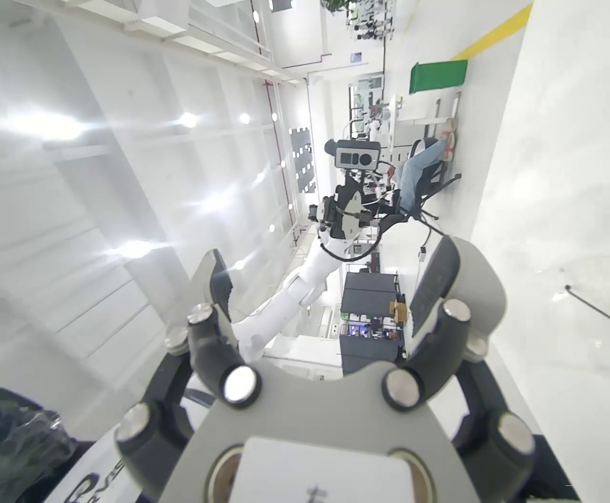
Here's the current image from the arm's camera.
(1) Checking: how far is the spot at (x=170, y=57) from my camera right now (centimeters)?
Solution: 347.0
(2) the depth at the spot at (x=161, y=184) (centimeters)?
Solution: 338.9
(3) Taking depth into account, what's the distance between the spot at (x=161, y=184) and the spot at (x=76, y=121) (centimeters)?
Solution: 108.3
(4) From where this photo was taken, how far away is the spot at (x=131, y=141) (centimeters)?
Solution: 306.9
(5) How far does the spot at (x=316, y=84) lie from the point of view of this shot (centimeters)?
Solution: 608.8
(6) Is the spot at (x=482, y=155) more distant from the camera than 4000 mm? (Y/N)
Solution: N
